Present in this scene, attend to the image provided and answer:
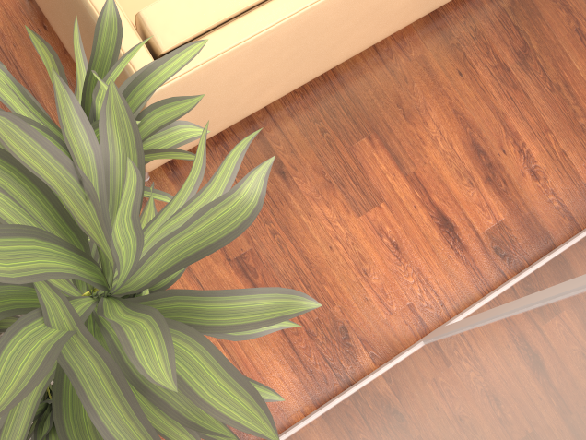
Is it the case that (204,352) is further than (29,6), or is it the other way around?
(29,6)

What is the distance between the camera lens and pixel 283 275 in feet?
9.66

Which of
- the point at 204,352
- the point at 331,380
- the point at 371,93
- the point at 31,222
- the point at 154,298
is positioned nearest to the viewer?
the point at 204,352

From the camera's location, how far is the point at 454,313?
119 inches

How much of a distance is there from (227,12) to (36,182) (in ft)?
4.37

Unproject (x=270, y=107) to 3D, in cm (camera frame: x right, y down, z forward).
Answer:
(-8, -41, 310)

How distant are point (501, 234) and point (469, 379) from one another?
5.36 ft

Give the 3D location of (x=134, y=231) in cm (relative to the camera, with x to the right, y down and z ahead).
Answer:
(-18, 1, 94)

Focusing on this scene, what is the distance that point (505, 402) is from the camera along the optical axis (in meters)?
1.21

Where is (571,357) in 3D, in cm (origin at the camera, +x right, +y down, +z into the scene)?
(43, 21, 123)

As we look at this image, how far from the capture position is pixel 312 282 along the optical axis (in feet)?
9.70

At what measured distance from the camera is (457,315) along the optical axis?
2.98 m

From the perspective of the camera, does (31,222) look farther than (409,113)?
No

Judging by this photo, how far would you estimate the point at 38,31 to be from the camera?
3.02 metres

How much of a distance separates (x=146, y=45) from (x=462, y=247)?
1417 millimetres

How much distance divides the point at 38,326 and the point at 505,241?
94.8 inches

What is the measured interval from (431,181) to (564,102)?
25.9 inches

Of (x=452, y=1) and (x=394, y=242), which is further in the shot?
(x=452, y=1)

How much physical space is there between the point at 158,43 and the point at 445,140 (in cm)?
137

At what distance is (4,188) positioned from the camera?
0.99 metres

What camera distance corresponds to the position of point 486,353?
1.77 meters

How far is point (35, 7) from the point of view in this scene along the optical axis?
3.04 metres

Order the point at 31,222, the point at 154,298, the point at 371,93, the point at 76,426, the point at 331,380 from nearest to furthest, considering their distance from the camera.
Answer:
1. the point at 76,426
2. the point at 154,298
3. the point at 31,222
4. the point at 331,380
5. the point at 371,93
